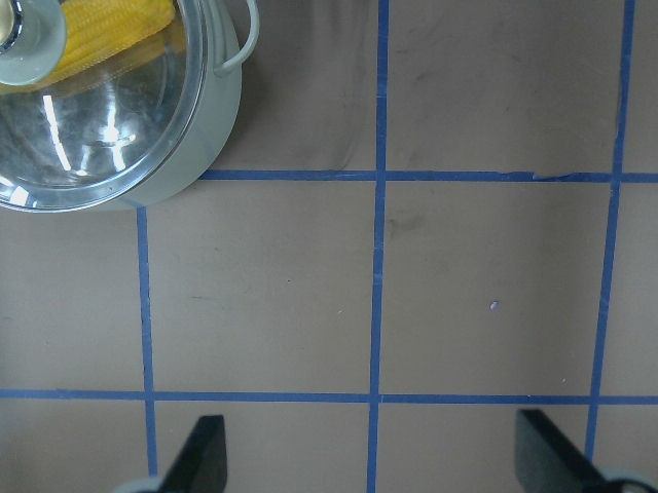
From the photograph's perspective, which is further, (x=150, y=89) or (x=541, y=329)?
(x=541, y=329)

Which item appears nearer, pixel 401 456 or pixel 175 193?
pixel 175 193

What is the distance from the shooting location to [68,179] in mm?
408

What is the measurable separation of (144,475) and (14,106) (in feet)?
1.313

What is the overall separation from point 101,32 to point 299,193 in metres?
0.216

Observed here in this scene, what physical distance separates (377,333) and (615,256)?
10.04 inches

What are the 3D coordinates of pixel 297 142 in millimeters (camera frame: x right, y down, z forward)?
(-37, -100, 471)

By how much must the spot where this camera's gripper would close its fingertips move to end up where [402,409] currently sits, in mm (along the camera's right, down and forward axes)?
(61, 119, 352)

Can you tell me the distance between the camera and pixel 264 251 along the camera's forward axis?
0.488 m

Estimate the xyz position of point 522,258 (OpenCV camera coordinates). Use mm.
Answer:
(192, 15, 485)

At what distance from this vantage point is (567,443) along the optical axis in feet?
0.401

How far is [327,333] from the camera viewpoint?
0.500m

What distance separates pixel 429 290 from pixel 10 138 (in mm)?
406

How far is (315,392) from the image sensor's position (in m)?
0.510

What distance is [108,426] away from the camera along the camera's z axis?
519 mm

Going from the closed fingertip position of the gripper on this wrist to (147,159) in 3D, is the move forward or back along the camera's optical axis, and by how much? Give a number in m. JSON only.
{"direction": "forward", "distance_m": 0.186}

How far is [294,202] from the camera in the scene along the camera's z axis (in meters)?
0.480

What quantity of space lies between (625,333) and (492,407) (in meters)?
0.158

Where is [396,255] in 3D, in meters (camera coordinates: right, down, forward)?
(0.062, 0.012, 0.487)

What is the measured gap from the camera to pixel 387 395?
0.509 meters

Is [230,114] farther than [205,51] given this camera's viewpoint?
Yes

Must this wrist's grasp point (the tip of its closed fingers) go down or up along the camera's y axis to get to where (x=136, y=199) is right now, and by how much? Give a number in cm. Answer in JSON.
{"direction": "up", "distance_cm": 9.6}

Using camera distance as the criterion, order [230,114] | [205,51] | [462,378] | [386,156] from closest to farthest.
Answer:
[205,51]
[230,114]
[386,156]
[462,378]

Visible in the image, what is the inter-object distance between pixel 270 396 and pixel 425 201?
0.264 m

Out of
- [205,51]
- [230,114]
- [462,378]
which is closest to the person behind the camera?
[205,51]

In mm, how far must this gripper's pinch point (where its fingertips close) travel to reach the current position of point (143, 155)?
273

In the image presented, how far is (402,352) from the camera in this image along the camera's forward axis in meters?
0.502
